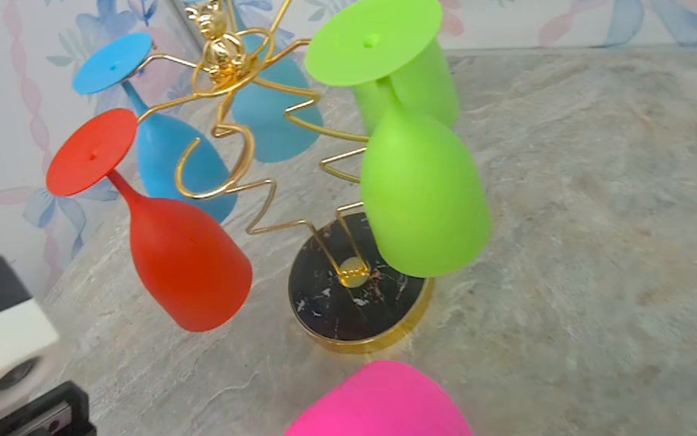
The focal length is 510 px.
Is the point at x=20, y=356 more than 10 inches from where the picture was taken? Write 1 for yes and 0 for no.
0

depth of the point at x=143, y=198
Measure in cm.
Roughly 36.0 centimeters from the viewpoint.

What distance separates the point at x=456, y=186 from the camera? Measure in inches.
I'd say 13.7 inches.

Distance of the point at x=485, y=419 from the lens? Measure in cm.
It's 46.0 centimeters away.

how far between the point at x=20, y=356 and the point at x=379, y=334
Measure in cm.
Looks like 37.9 centimeters.

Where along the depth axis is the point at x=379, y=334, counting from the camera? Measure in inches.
I'd say 20.0 inches.

